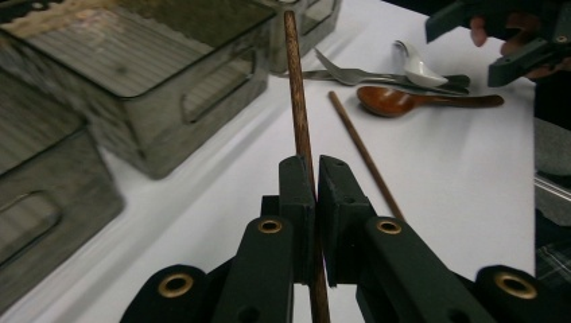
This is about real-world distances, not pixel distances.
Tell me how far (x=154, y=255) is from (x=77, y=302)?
0.144ft

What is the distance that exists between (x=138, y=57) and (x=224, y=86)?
100 mm

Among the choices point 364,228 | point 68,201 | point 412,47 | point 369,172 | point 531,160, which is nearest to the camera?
point 364,228

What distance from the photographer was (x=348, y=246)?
7.6 cm

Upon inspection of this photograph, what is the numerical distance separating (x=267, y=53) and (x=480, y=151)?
221 millimetres

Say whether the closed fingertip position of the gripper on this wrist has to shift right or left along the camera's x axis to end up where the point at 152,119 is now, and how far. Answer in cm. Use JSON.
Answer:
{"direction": "left", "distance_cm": 9.0}

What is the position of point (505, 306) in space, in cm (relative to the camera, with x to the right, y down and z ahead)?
(3.8, 2.5, 5.0)

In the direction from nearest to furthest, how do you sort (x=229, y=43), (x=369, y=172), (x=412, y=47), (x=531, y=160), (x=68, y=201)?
(x=68, y=201), (x=229, y=43), (x=369, y=172), (x=531, y=160), (x=412, y=47)

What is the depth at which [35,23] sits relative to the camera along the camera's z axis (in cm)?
30.8

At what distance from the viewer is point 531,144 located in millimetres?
294

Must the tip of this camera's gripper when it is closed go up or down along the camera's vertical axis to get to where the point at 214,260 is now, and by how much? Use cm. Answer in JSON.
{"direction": "down", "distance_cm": 5.6}

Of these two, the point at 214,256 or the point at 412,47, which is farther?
the point at 412,47

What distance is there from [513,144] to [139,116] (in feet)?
1.106

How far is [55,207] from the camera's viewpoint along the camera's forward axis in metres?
0.148

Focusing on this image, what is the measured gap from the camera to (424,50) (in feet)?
1.270

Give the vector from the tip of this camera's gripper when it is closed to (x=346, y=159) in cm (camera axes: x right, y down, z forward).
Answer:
(4.3, -0.7, 13.7)

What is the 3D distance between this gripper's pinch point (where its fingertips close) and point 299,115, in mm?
30

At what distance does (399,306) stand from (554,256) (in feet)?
1.253

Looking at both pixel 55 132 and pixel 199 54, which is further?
pixel 199 54

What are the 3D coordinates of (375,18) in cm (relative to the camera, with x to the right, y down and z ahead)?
(13.6, -21.2, 43.2)

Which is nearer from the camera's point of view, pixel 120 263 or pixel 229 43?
pixel 120 263

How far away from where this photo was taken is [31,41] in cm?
30.2

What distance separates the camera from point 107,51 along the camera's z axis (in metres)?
0.302

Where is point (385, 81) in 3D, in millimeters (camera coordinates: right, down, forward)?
(112, -87, 320)

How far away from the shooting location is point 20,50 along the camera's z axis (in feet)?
0.601

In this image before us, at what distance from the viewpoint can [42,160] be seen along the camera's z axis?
129 mm

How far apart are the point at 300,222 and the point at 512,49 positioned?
1.022ft
